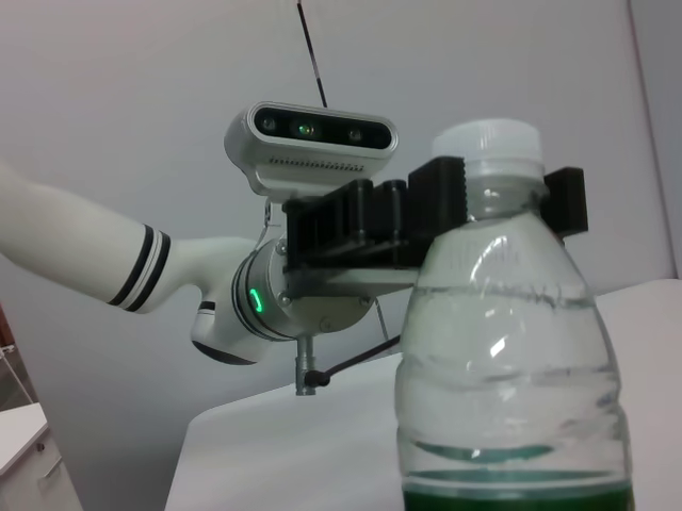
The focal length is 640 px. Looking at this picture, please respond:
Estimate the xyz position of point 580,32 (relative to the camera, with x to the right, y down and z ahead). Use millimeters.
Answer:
(257, -249, 721)

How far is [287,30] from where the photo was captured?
710 millimetres

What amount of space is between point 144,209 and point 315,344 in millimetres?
255

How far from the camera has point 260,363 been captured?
765mm

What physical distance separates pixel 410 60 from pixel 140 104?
302 millimetres

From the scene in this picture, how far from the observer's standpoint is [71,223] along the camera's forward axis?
0.382m

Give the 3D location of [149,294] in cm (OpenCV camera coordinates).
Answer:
(-12.2, 2.3, 39.8)

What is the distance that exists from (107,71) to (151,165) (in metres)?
0.108

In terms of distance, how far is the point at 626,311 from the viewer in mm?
709

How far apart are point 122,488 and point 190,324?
0.220 metres

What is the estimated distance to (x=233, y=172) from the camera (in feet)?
2.386

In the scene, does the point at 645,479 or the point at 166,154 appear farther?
the point at 166,154

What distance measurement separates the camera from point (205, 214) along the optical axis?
0.732 m

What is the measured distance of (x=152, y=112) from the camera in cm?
70.9

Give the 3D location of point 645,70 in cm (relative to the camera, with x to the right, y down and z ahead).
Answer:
(32.6, -20.5, 71.5)

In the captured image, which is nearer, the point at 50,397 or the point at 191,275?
the point at 191,275

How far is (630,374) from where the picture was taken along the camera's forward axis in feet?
1.884

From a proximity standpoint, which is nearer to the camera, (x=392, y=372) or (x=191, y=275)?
(x=191, y=275)

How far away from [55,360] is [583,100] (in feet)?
2.191

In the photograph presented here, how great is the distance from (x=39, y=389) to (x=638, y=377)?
63.4cm

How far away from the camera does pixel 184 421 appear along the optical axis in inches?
30.19
